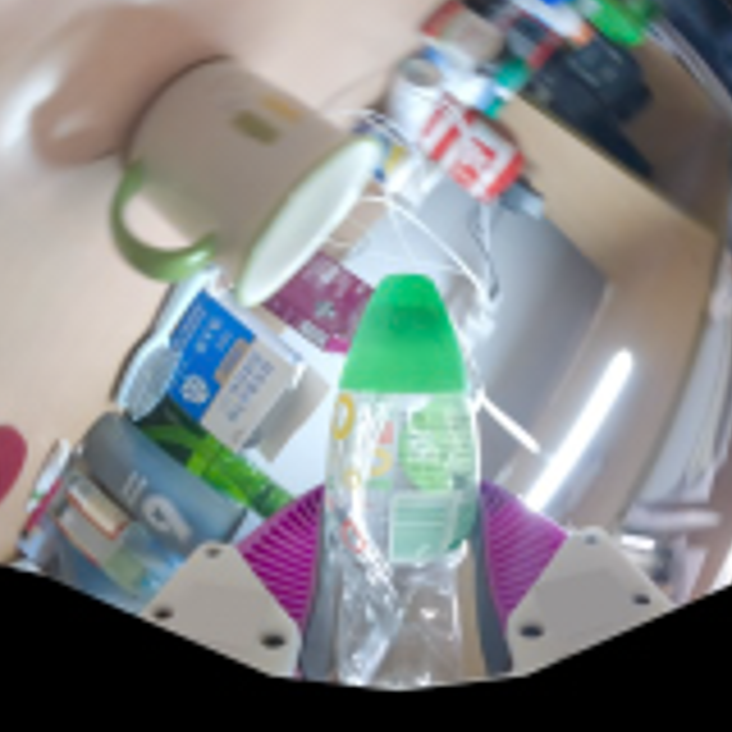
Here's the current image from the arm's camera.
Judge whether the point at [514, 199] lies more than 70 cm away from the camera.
No.
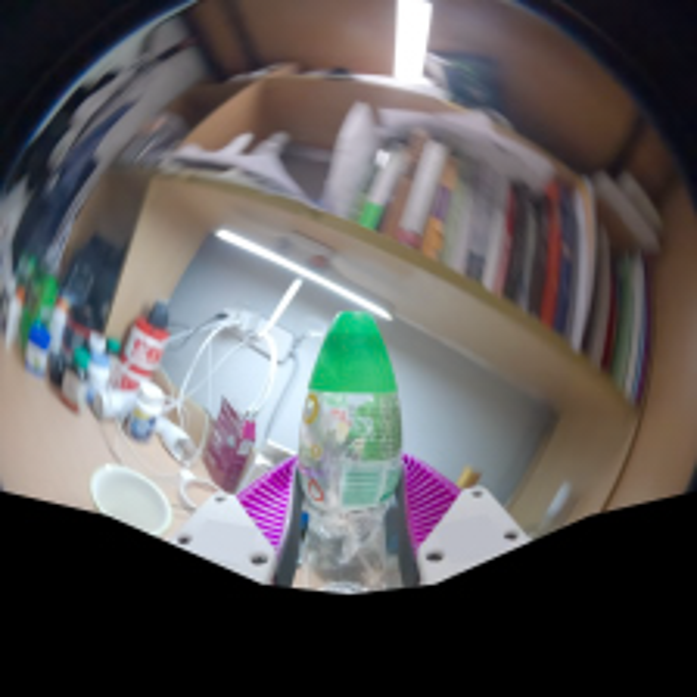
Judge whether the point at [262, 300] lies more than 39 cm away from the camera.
Yes.
